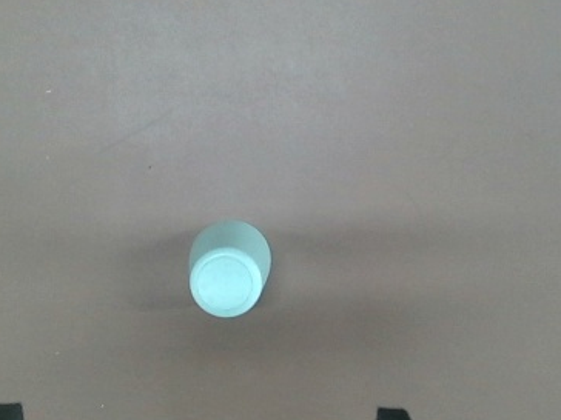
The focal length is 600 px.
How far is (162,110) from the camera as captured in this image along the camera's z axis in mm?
523

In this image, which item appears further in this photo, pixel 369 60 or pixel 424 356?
pixel 424 356

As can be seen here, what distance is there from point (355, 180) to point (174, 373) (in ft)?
0.802

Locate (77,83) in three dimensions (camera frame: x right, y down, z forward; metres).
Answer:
(-0.180, -0.112, 0.517)

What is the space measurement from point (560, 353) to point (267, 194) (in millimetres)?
310

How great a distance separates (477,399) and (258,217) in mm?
268

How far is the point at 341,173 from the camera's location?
53.7 cm

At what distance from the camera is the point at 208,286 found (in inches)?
17.93

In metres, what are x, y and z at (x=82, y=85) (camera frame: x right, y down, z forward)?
(-0.175, -0.111, 0.517)

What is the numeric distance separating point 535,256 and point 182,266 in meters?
0.321

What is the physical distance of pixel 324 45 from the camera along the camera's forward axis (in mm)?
522

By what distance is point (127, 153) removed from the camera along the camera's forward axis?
0.527 meters

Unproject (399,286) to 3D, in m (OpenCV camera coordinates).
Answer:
(0.108, 0.070, 0.553)

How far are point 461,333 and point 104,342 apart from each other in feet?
1.089

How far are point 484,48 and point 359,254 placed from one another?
0.693 ft

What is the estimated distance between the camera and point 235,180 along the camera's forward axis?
53.4 centimetres

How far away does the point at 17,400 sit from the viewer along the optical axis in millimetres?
553

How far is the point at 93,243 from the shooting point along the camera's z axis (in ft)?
1.760

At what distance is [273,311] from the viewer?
0.551 metres
